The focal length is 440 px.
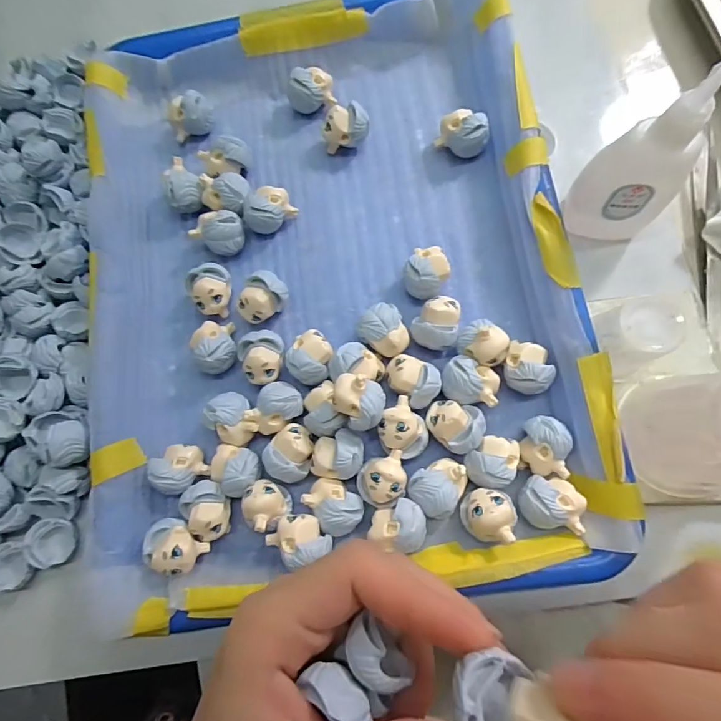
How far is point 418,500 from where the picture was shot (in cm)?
20.7

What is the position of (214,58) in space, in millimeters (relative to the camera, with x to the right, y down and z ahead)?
(-91, -188, 273)

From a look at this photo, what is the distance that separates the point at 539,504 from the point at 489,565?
35 mm

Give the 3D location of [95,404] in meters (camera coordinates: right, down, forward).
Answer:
(-0.135, 0.022, 0.220)

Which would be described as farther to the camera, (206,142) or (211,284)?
(206,142)

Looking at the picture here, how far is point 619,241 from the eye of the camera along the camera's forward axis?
0.25 meters

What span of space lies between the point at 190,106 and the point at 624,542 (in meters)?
0.32

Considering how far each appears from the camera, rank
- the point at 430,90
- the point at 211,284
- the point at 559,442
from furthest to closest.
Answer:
1. the point at 430,90
2. the point at 211,284
3. the point at 559,442

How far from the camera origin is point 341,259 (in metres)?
0.25

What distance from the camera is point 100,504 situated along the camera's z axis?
0.21 metres

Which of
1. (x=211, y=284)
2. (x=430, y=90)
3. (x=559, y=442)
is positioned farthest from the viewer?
(x=430, y=90)

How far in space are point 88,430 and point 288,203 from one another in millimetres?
162

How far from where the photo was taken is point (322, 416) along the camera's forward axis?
21.5 cm

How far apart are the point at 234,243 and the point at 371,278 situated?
0.08m

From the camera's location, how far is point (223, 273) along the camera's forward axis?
242mm

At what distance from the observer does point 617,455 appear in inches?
7.83

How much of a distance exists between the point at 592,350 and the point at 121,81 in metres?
0.31

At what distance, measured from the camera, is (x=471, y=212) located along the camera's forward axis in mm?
259

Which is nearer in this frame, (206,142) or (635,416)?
(635,416)

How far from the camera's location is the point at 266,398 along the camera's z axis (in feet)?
0.73

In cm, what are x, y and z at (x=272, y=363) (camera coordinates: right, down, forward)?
(-4.6, 0.2, 22.7)

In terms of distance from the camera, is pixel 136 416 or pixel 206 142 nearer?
pixel 136 416

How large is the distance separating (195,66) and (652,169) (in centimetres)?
26.3
